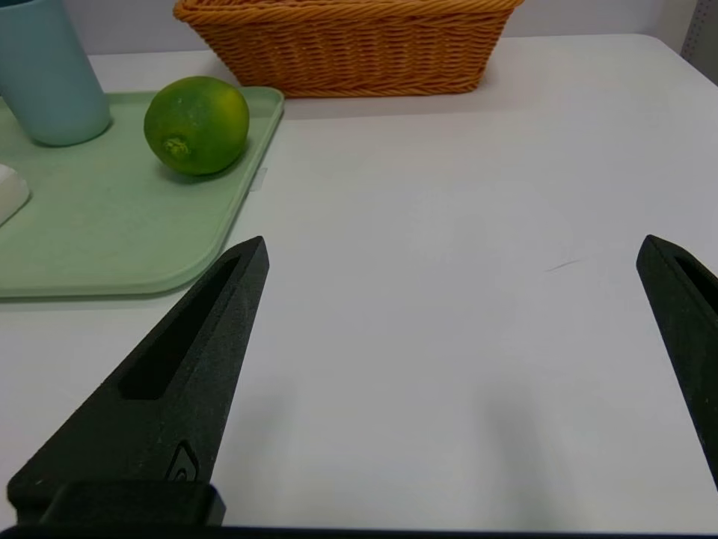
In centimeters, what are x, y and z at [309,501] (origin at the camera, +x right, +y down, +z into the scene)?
(-1.8, 8.7, 18.4)

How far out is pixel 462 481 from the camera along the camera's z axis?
0.182m

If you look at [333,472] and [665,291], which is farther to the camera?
[333,472]

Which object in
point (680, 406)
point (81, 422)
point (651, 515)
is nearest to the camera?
point (81, 422)

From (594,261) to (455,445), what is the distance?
0.139 metres

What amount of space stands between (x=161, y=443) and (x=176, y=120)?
0.982 ft

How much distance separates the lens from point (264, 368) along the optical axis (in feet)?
0.764

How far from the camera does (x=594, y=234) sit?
0.278 meters

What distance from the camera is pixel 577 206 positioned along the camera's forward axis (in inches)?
11.84

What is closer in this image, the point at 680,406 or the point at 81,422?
the point at 81,422

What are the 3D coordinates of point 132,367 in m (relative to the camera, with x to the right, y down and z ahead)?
(-0.037, 0.016, 0.083)

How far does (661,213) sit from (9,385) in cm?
36.7

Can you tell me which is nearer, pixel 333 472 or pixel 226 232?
pixel 333 472

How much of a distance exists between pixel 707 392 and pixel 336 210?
0.852 feet

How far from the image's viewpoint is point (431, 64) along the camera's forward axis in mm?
424

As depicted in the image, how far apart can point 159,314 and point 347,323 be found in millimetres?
101

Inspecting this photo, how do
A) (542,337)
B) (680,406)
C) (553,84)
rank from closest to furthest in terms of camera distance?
(680,406)
(542,337)
(553,84)

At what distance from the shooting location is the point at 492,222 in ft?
0.972

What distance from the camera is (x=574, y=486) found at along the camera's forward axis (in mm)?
174

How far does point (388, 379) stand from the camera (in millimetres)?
220

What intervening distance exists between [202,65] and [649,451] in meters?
0.554

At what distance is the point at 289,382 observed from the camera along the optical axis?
0.225 meters

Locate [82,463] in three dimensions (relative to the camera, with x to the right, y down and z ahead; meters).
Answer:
(-0.035, 0.025, 0.066)
